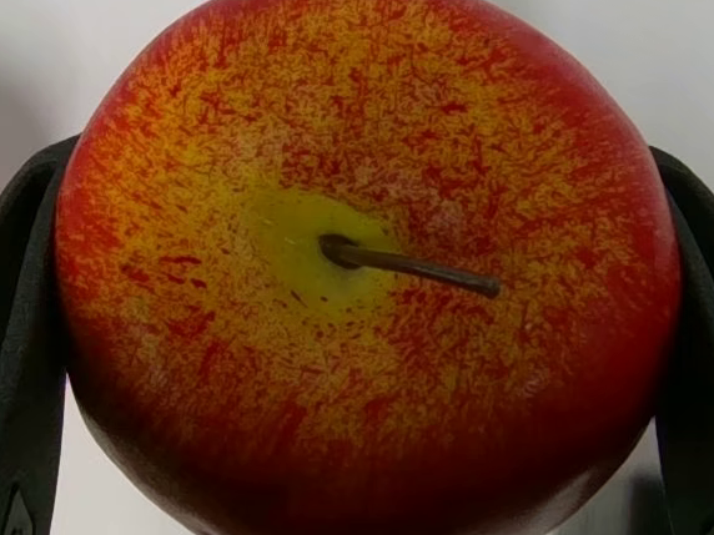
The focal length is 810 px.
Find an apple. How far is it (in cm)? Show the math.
Pixel: (365, 247)
Endpoints: (58, 275), (678, 275)
Apparent span = 678 - 58 = 620 px
Physical span ~ 7.3 cm
Distance from the camera = focal length * physical span / apparent span = 810 * 7.3 / 620 = 9.5 cm
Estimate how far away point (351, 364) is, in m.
0.09
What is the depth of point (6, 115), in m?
0.36
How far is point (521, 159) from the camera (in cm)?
9.2
